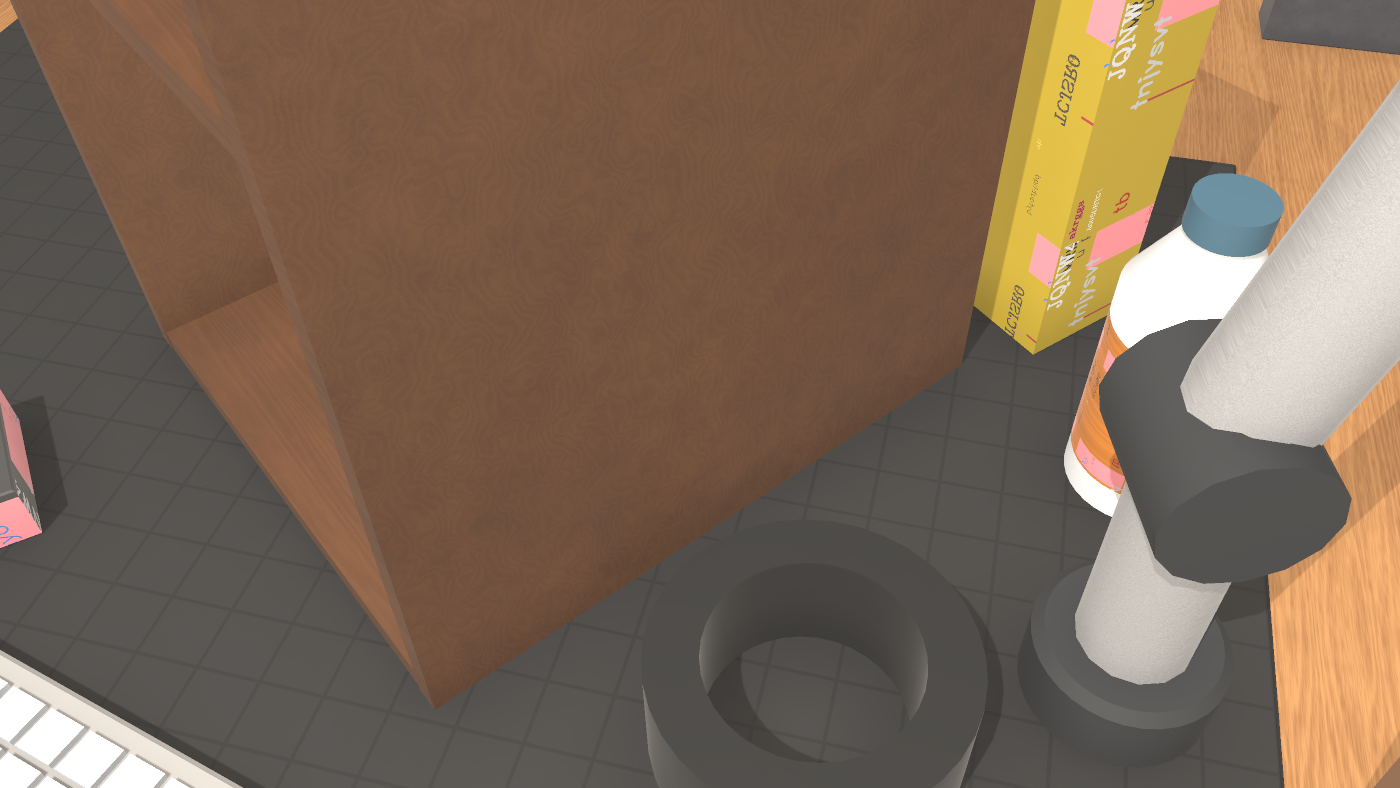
Question: Not the pixel distance, the real one: how far is point column 920, row 242 from point column 558, row 387?
Answer: ~0.171 m.

Question: Not the pixel distance, the real one: how far is point column 1239, row 393 from point column 1049, row 726?
Answer: ~0.163 m.

Question: Not the pixel distance, the real one: how far is point column 848, row 634 from point column 848, row 449?
Answer: ~0.100 m.

